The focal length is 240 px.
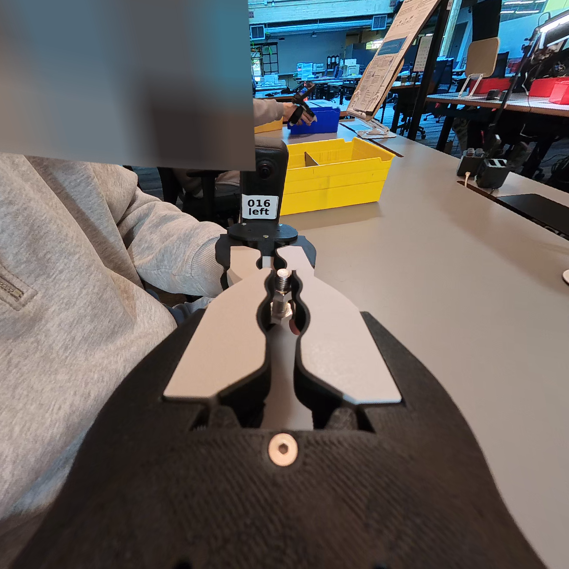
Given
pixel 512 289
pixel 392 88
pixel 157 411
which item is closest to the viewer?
pixel 157 411

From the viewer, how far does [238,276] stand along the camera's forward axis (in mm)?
178

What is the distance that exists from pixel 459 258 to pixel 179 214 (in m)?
0.448

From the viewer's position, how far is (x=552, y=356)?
0.255 meters

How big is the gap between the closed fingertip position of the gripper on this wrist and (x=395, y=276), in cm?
28.3

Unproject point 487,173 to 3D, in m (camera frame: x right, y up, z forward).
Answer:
(0.484, 0.266, 0.571)

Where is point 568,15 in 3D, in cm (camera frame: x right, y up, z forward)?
(151.6, 143.5, 127.4)

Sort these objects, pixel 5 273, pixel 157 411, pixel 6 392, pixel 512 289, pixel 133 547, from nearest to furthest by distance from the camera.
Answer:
pixel 133 547, pixel 157 411, pixel 6 392, pixel 5 273, pixel 512 289

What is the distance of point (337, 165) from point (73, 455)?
54.5 centimetres

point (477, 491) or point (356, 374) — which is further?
point (356, 374)

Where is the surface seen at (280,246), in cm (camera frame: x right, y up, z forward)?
(-0.4, 3.8, 23.5)

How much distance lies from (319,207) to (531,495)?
509mm

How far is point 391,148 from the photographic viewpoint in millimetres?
954

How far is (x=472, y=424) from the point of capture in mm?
213

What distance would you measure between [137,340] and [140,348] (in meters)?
0.016

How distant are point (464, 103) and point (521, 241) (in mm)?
2249

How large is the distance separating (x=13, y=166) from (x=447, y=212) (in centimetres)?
65.9

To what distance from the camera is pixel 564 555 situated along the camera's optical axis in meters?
0.154

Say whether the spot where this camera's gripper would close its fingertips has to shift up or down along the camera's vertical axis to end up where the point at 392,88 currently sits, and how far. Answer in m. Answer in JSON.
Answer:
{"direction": "up", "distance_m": 2.661}

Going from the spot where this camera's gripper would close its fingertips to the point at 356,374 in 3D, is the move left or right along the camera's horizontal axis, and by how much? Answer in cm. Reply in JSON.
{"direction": "right", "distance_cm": 2.2}

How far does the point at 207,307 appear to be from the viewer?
99 mm

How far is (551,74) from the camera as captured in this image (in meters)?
1.967

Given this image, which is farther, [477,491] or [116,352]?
[116,352]

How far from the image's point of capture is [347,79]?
4.623 meters

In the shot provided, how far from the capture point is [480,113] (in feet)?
6.236

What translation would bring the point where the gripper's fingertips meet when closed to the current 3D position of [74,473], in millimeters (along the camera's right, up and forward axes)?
(-44, -47, -95)

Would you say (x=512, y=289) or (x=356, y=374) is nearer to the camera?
(x=356, y=374)
